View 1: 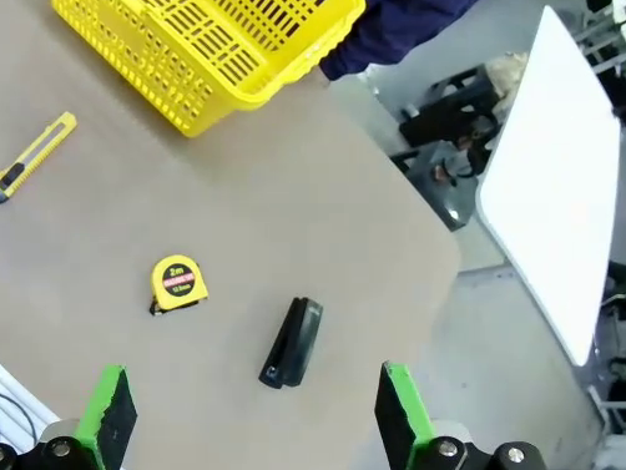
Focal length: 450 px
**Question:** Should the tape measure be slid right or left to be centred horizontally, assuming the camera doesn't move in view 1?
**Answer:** right

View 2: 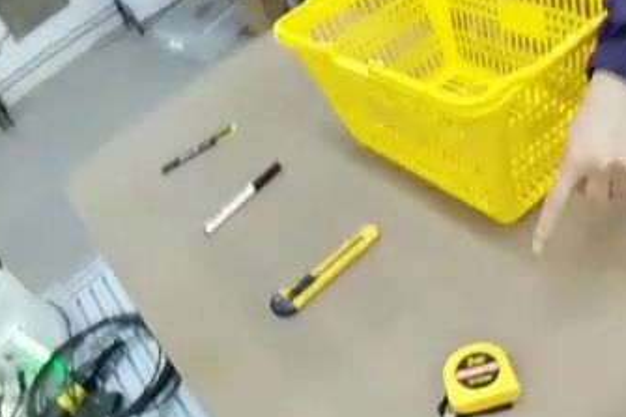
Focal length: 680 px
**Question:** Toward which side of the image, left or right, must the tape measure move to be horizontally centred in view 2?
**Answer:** left

